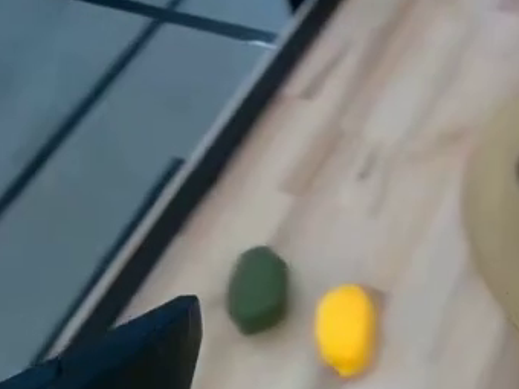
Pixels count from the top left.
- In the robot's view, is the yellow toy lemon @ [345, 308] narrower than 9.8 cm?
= yes
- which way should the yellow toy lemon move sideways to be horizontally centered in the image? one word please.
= left
